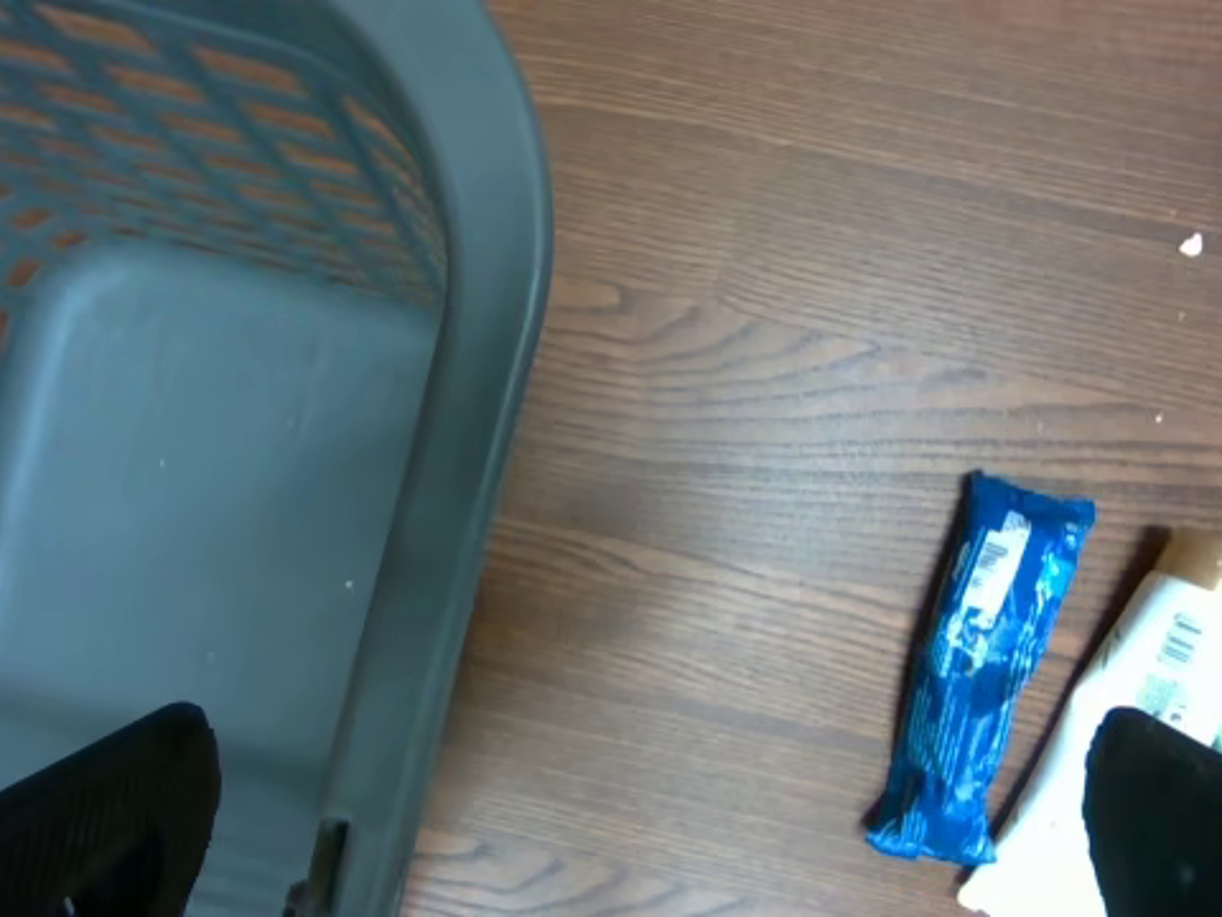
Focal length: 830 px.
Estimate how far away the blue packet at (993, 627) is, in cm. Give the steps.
Physical size: about 17.7 cm
Edge pixels: (926, 854), (1033, 496)
Size in the image = sqrt((1033 - 926)^2 + (854 - 496)^2) = 374 px
Distance from the camera = focal length * physical size / size in the image = 830 * 17.7 / 374 = 39.3 cm
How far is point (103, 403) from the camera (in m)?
0.411
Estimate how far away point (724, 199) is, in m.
0.415
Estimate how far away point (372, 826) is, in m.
0.131
